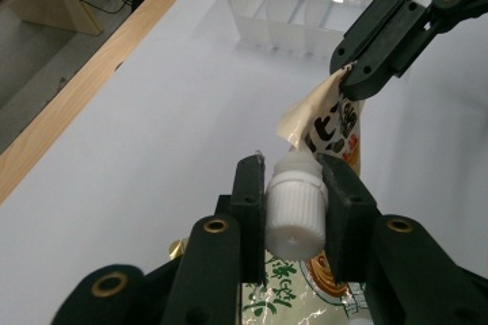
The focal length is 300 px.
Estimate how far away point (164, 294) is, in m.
0.068
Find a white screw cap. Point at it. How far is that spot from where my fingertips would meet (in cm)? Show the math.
Where the fingertips would meet: pixel (284, 182), depth ≈ 11.4 cm
White screw cap: pixel (296, 188), depth ≈ 8.9 cm
Ahead = object depth − fingertip depth = 8.9 − 11.4 = -2.5 cm
Right of the fingertips ≈ 0.2 cm
Down from the fingertips ≈ 0.1 cm
Straight-line distance = √(ahead² + right² + down²) = √((-2.5)² + 0.2² + 0.1²) = 2.5 cm
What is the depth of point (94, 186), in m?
0.341
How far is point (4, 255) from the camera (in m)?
0.311
